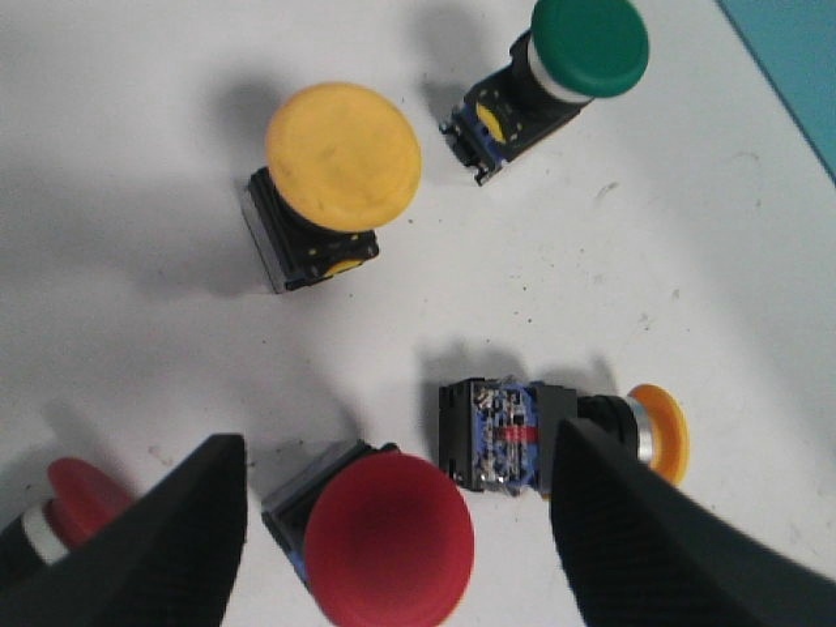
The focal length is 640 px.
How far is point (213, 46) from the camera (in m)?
0.232
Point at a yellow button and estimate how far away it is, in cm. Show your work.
Location: (344, 150)
Opposite edges: (267, 158), (419, 158)
Apparent size = 419 - 267 = 152 px
Actual size ≈ 3.7 cm
Depth = focal length × actual size / apparent size = 640 × 3.7 / 152 = 15.6 cm
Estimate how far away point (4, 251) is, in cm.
20.1
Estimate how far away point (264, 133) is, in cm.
23.2
